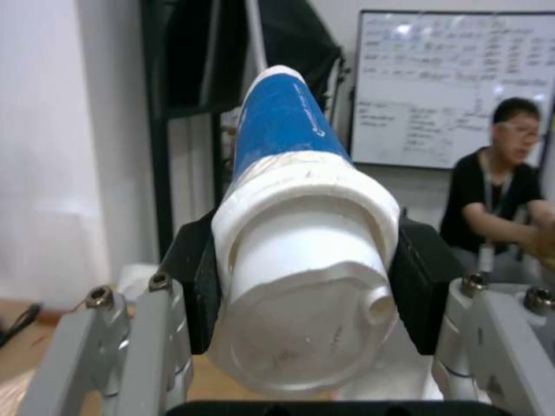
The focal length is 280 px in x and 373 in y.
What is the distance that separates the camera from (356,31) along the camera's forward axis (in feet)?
7.364

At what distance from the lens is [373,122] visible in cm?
231.8

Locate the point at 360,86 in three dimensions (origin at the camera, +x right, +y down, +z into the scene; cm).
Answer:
(66.1, -73.1, 226.3)

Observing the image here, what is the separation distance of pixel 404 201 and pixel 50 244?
262.2 cm

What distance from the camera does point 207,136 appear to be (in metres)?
1.254

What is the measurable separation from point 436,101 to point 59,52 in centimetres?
238.5

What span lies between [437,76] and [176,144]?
6.828 ft

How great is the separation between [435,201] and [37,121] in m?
2.802

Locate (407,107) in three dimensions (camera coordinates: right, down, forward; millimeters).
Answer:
(1038, -603, 2250)

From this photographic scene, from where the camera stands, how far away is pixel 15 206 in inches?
28.33

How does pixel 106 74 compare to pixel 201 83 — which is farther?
pixel 201 83

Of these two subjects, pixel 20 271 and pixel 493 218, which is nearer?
pixel 20 271

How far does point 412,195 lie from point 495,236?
1.262m

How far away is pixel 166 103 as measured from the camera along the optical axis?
74.2 centimetres

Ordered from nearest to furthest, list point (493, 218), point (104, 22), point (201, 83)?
1. point (104, 22)
2. point (201, 83)
3. point (493, 218)

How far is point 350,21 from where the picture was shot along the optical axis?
2231 mm

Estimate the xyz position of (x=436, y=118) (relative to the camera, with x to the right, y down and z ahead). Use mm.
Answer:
(1269, -537, 2246)

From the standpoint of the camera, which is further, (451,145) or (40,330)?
(451,145)

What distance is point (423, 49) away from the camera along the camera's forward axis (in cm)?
213.7

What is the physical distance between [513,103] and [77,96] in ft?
5.949

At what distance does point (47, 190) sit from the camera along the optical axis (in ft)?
2.287

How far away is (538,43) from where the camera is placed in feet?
6.633

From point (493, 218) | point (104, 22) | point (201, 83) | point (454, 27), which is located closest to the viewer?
point (104, 22)
